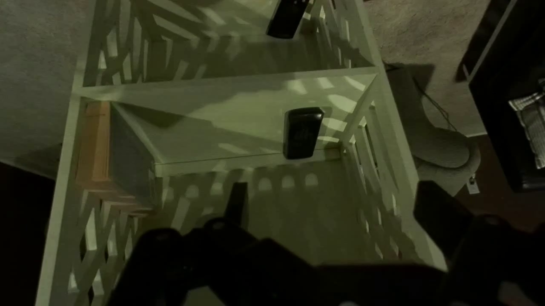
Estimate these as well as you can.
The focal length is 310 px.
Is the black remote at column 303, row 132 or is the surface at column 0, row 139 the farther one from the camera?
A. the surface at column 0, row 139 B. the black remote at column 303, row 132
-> A
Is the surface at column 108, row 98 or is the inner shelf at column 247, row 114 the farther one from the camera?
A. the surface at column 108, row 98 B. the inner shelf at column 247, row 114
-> B
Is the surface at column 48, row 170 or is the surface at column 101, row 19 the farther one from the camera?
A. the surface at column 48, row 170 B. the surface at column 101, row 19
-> A
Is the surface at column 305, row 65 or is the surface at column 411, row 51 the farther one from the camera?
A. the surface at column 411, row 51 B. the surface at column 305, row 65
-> A
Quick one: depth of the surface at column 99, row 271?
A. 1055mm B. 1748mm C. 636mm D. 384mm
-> D
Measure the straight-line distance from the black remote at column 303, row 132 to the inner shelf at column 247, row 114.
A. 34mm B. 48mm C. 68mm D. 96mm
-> D
